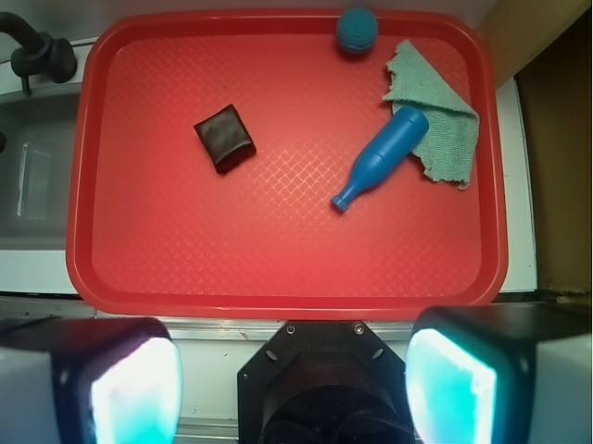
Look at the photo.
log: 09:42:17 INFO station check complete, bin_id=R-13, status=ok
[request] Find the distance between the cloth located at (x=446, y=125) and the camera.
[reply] It's about 30.5 centimeters away.
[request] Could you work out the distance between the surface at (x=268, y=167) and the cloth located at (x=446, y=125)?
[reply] I get 18.8 centimeters.
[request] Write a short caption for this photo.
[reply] A gripper hovers near a red tray holding a few small objects.
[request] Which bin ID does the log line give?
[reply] The log line gives the bin ID as R-13.
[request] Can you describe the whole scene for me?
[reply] A red tray sits on a counter beside a sink with a dark tap, seen from above. On the tray are a dark brown square block, a blue bottle-shaped object, a teal ball and a crumpled green cloth. Parts of a black gripper with two glowing fingertips show along the bottom edge.
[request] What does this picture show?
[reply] It shows a top-down view of a red tray with a blue bottle-shaped object, a ball, a dark block and a green cloth on it, next to a sink.
